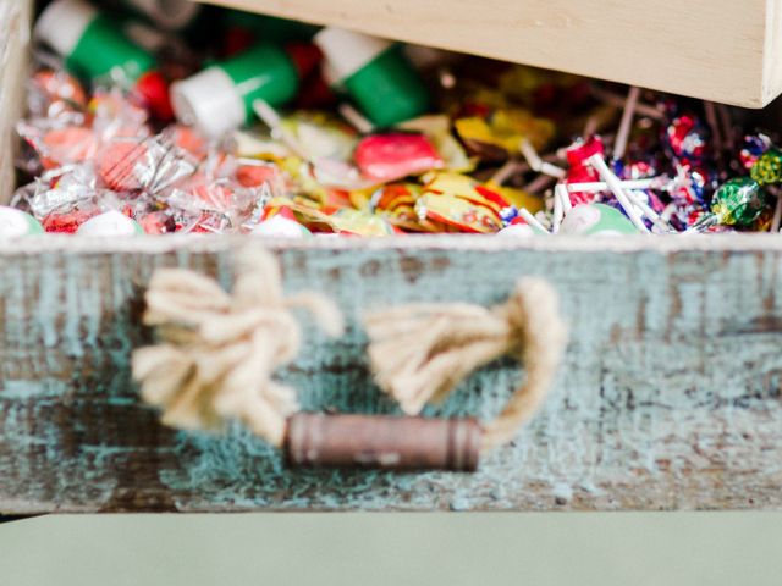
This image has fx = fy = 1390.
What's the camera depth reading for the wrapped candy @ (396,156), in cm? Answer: 75.1 centimeters
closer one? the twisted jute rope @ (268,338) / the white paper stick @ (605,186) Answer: the twisted jute rope
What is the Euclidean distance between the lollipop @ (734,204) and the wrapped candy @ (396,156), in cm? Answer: 18.3 centimeters
